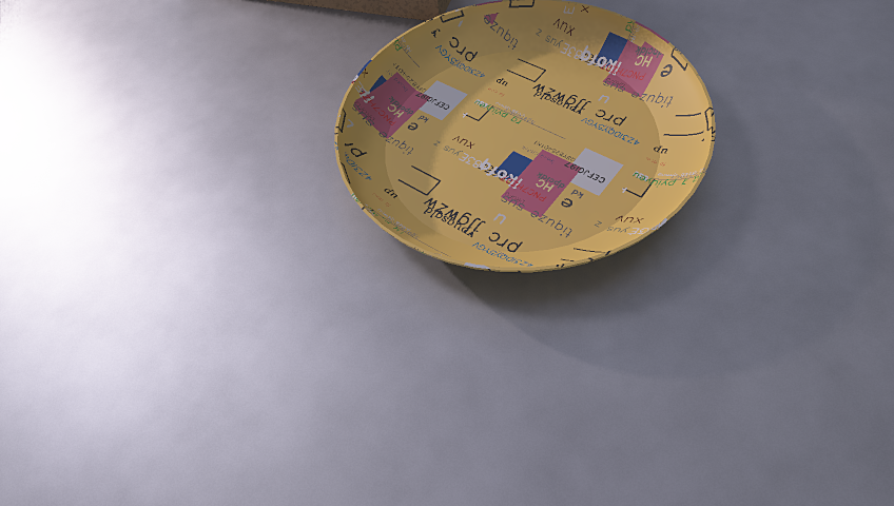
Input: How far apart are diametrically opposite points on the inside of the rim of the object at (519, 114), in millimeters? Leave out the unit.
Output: 235
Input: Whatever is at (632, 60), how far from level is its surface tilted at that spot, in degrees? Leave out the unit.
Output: 34
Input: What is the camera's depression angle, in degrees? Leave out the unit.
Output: 55
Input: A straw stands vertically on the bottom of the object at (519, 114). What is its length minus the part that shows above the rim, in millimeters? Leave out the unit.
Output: 24
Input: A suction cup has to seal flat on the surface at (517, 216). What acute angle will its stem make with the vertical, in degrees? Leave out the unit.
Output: 0
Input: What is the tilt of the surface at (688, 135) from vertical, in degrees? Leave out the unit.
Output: 53
